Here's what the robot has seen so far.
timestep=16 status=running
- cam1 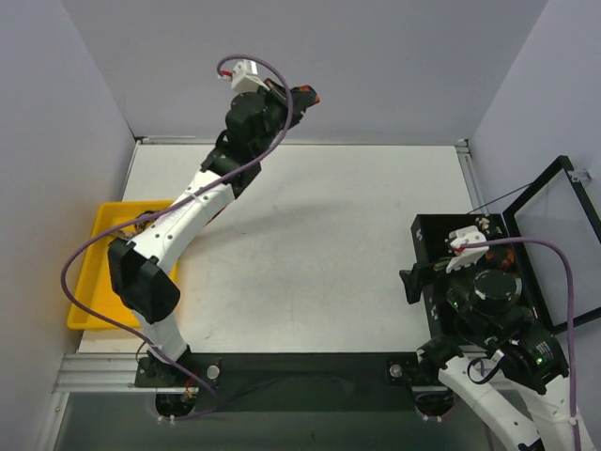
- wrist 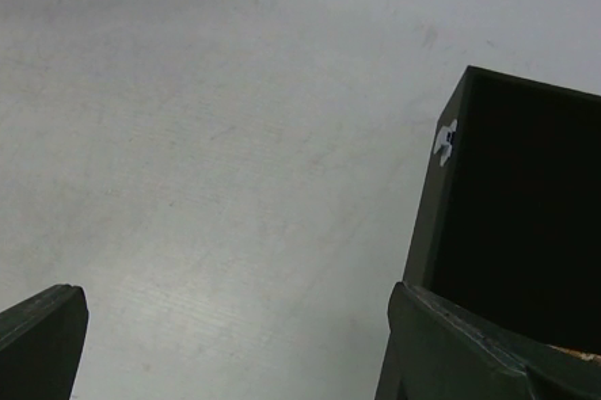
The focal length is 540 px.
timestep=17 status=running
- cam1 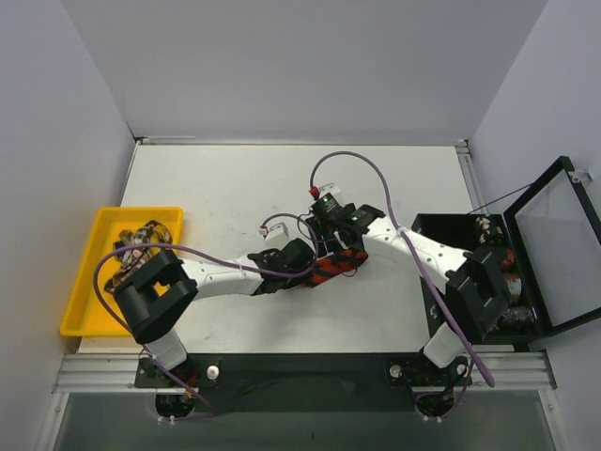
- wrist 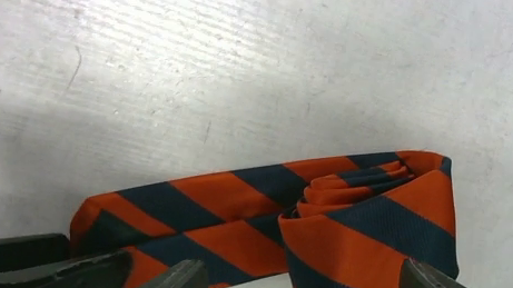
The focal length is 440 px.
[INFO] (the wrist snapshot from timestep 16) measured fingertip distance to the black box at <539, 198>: 303 mm
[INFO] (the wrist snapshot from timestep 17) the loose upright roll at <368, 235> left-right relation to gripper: right
